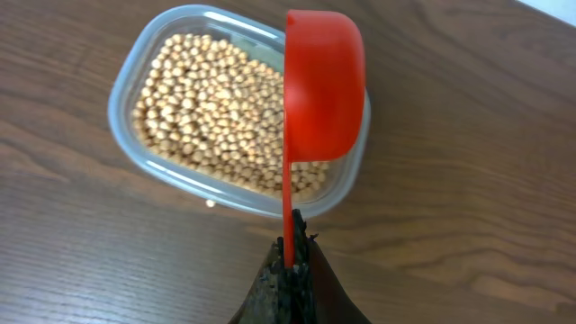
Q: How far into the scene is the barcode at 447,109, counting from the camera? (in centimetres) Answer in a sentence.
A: No barcode in view, so I can't say.
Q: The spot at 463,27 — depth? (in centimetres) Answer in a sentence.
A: The camera is 35.0 centimeters from the spot at 463,27.
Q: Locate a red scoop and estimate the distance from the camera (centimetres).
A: 325,85, 9.8 centimeters
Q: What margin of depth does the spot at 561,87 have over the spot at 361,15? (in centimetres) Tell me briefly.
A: Something like 6.0 centimeters.
